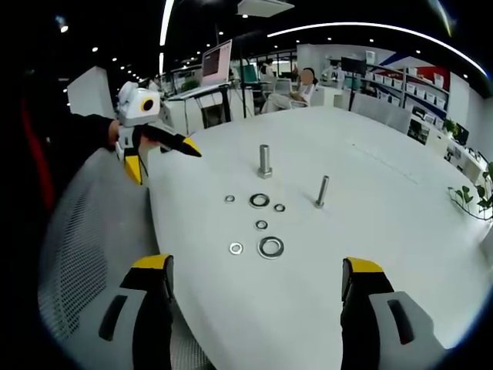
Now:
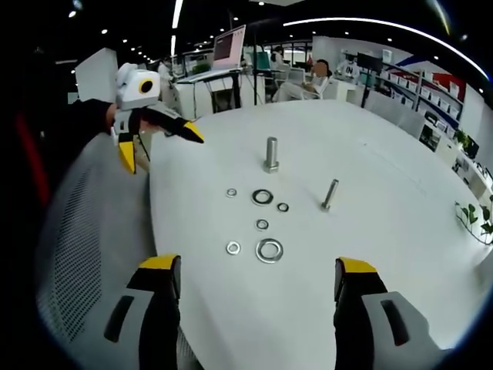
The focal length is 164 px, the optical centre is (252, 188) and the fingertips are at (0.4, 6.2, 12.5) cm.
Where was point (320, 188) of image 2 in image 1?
[313, 188]
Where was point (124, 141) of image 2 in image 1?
[130, 155]
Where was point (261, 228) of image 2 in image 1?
[261, 228]
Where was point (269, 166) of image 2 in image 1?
[263, 172]
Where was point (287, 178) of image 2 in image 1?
[281, 181]
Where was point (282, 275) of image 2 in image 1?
[284, 270]
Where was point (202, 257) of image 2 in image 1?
[206, 258]
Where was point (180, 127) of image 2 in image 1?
[180, 143]
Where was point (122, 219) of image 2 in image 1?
[125, 228]
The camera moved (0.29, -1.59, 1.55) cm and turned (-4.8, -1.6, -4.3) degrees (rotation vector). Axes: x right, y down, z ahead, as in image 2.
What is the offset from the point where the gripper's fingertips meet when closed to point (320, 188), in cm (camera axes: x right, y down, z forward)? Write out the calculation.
Same point in image 1: (313, 188)
Lens distortion: small
Corrected for the turn = (313, 188) rotated by (4.8, 1.6, 4.3) degrees = (319, 179)
Shift in y = 179 - 188 = -9 px, too small to triangulate
Depth ≈ 27.4 cm
Right of the camera ≈ 12.1 cm
Down from the camera ≈ 0.0 cm
Offset = (right, down, depth) - fingertips = (12.1, 0.0, 27.4) - (0.4, 6.2, 12.5) = (11.7, -6.2, 14.9) cm
Is that point where the fingertips would close? no
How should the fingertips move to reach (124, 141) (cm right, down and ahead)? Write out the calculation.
Same point in image 1: (130, 155)
Lens distortion: too large to triangulate
Depth ≈ 17.9 cm
Right of the camera ≈ -18.8 cm
Down from the camera ≈ -6.9 cm
Offset = (right, down, depth) - fingertips = (-18.8, -6.9, 17.9) - (0.4, 6.2, 12.5) = (-19.2, -13.1, 5.4) cm
Is that point where the fingertips would close? no
